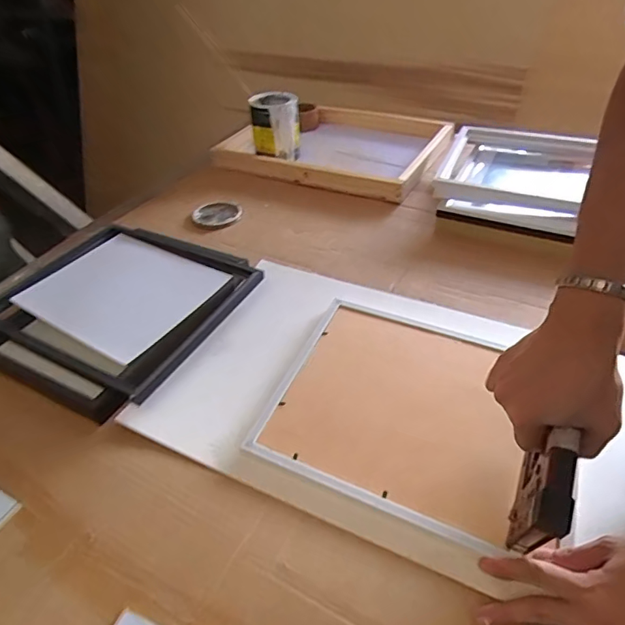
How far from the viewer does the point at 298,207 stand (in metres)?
0.934

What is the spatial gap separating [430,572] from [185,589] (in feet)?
0.720

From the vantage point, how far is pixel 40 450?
53.9cm

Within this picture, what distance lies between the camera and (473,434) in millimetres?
511

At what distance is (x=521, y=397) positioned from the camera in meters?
0.382

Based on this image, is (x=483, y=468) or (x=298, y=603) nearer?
(x=298, y=603)

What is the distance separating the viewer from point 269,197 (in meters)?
0.966

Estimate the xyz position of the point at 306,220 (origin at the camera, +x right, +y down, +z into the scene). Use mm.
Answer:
(-10, -174, 887)

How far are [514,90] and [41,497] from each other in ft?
5.798

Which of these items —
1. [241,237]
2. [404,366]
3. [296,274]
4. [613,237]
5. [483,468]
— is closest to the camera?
[613,237]

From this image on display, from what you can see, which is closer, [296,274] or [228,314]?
[228,314]

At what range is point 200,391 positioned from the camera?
1.915 ft

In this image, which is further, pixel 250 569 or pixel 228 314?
pixel 228 314

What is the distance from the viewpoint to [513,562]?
417 mm

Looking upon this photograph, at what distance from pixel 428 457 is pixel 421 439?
0.072ft

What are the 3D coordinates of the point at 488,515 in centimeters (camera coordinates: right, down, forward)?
(16.8, 19.3, 45.5)

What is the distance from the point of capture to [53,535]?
1.523ft

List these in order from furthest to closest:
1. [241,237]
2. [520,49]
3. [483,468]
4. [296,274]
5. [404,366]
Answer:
[520,49] → [241,237] → [296,274] → [404,366] → [483,468]

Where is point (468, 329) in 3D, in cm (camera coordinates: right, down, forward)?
(20.9, 2.3, 63.5)

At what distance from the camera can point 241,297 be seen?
67.8cm

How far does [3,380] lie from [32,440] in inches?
4.46

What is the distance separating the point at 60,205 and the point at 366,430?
1.237 meters

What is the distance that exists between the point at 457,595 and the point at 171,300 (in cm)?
55.6
